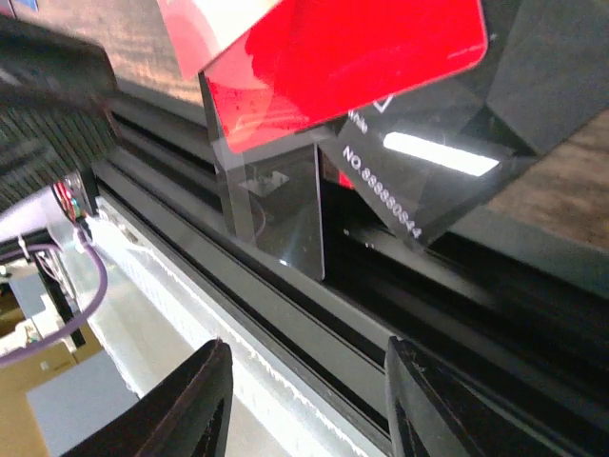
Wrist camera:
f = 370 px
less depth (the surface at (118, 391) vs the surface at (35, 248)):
the surface at (35, 248)
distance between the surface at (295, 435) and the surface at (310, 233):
12.1 centimetres
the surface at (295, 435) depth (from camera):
18.1 centimetres
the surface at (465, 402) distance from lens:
6.3 centimetres
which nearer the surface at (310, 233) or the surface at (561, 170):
the surface at (561, 170)
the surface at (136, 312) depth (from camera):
35.0 centimetres
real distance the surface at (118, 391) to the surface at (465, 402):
363.0 centimetres
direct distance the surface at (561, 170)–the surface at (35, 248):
75.6 centimetres
